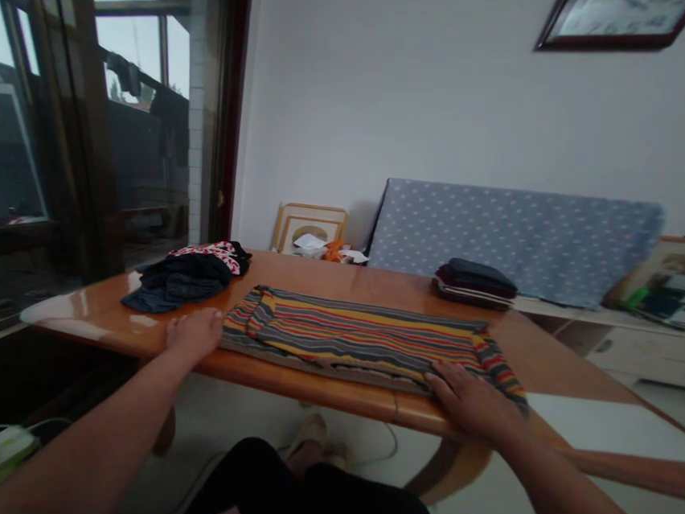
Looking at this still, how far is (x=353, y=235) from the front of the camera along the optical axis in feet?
5.741

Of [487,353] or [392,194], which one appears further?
[392,194]

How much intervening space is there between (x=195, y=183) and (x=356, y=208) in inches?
41.77

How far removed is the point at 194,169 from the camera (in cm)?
144.2

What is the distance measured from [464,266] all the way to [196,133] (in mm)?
1626

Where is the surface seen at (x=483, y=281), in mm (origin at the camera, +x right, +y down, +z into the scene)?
(398, 95, 871)

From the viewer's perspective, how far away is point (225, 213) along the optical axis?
1589 millimetres

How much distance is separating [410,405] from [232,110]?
1744 millimetres

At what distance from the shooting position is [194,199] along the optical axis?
1548 mm

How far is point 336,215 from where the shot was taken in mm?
1799

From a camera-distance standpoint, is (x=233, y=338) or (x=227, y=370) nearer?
(x=227, y=370)

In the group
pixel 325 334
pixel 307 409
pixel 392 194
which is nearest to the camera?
pixel 325 334

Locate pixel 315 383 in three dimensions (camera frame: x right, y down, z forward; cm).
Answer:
(-4.4, 26.5, 40.9)

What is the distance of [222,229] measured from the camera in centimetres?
162.9

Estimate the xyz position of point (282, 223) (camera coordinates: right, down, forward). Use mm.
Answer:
(-439, -329, 1825)

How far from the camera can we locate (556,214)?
1632 mm

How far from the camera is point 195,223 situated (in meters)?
1.600

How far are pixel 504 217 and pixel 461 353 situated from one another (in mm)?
1334

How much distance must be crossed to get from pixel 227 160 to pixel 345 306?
53.66 inches

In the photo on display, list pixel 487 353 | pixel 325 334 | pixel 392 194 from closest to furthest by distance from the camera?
pixel 325 334, pixel 487 353, pixel 392 194

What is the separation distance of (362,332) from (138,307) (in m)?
0.496

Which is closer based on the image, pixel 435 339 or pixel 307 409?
pixel 435 339

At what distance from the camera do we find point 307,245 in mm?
1691
